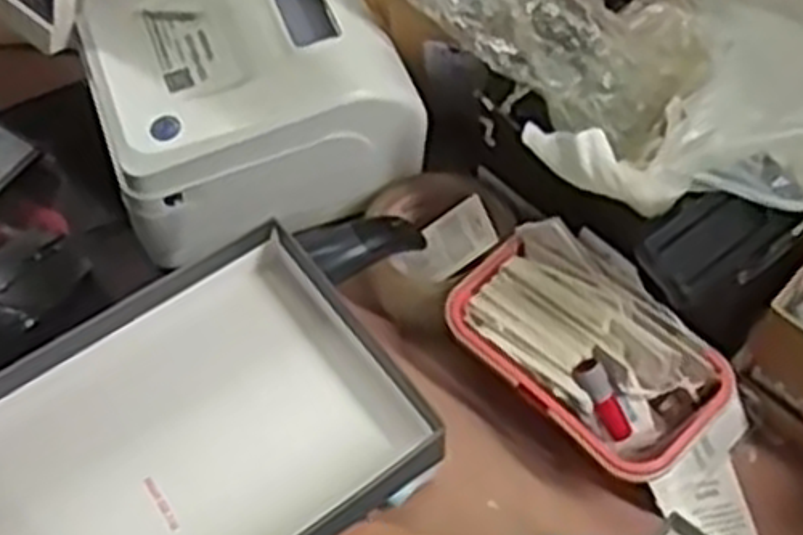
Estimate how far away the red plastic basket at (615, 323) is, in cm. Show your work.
Endpoints: (512, 233), (739, 430)
Real size: about 18.0 cm
Size in pixels = sqrt((739 - 512)^2 + (430 - 233)^2) = 301 px
Focal length: about 1140 px
Depth = focal length * real size / size in pixels = 1140 * 18.0 / 301 = 68.2 cm
